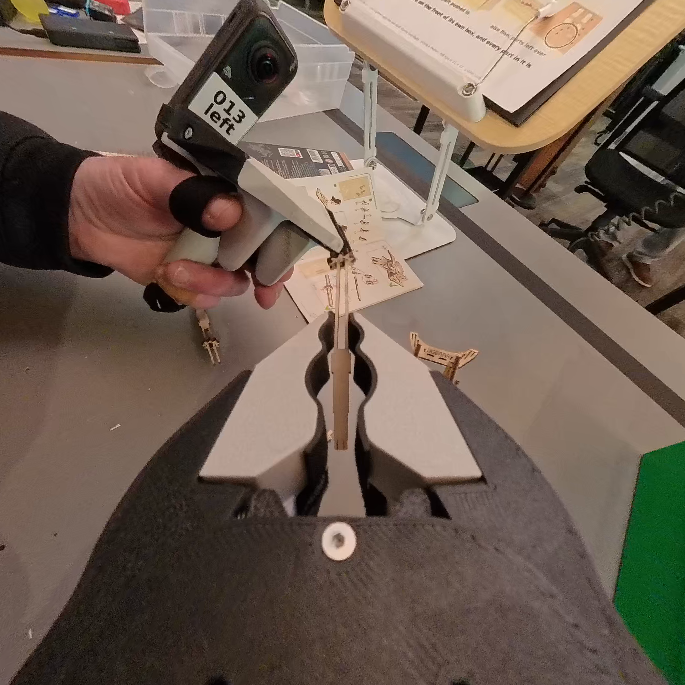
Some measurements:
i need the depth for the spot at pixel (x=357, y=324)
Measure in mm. 120mm.
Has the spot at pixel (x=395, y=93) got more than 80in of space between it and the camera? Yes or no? Yes.
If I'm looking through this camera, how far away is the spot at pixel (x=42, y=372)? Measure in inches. 8in.
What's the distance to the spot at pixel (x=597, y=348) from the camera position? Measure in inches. 15in.
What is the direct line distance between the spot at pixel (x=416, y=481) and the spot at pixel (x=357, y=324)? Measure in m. 0.07m.
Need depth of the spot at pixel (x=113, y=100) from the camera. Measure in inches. 17in.
